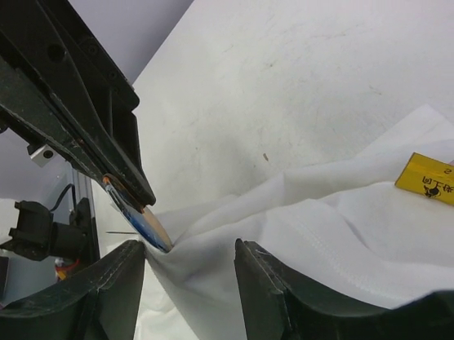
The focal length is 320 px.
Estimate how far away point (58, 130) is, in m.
0.15
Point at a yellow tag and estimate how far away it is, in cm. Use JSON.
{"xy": [427, 177], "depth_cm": 22.2}
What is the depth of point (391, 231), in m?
0.24
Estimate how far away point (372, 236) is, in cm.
23.4
